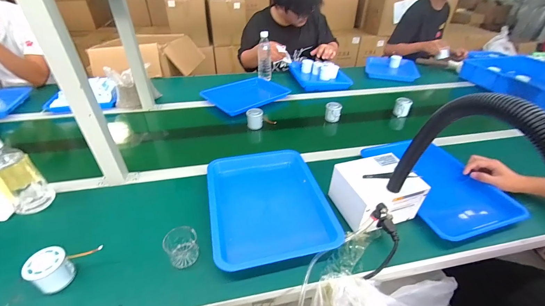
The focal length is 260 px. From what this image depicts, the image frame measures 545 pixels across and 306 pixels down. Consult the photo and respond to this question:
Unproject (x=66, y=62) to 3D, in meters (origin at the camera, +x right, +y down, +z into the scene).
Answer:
(-0.389, -0.172, 0.484)

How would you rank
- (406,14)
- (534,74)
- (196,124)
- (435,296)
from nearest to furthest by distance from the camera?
(435,296) < (196,124) < (534,74) < (406,14)

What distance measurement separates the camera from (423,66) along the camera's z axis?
159.1 cm

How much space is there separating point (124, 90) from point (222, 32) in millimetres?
1846

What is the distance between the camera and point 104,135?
589mm

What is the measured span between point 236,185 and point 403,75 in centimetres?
118.0

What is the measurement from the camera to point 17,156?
54.3cm

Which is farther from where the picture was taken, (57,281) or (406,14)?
(406,14)

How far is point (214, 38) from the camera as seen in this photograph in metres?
2.554

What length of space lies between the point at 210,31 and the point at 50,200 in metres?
2.305

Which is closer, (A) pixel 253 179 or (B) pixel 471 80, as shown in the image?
(A) pixel 253 179

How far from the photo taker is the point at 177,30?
7.874 feet

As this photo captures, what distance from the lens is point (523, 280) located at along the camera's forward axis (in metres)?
0.644

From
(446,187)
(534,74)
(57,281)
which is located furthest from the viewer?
(534,74)

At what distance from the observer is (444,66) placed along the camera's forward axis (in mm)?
1451

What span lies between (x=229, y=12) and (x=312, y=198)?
2.410 m

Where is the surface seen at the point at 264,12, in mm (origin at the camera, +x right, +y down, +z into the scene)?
(-44, -766, 1393)

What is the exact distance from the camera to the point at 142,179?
0.682 meters

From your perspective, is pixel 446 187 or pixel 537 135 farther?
pixel 446 187

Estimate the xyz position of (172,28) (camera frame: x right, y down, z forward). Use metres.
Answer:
(-0.929, -1.155, 2.383)

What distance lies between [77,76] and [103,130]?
0.420 feet

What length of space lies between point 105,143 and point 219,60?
89.78 inches

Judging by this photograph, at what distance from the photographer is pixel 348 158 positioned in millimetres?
771
